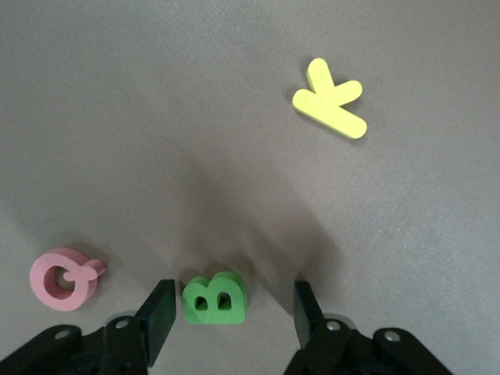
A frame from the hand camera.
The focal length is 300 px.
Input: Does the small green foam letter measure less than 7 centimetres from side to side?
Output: yes
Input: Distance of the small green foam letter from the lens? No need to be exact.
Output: Looks like 15 centimetres.
